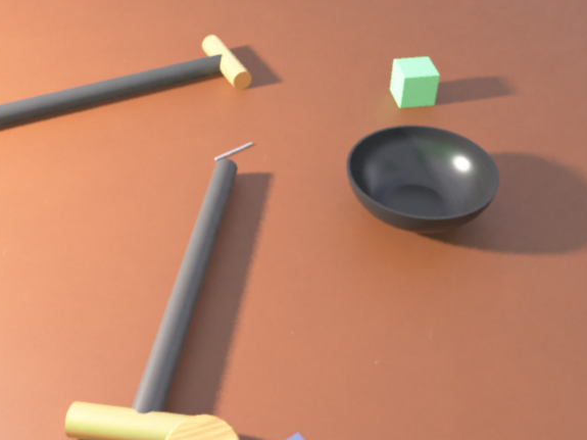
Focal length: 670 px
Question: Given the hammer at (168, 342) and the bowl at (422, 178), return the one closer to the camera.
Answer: the hammer

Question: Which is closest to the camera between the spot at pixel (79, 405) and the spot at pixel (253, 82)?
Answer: the spot at pixel (79, 405)

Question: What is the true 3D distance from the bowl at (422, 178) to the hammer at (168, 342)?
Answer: 34.8 centimetres

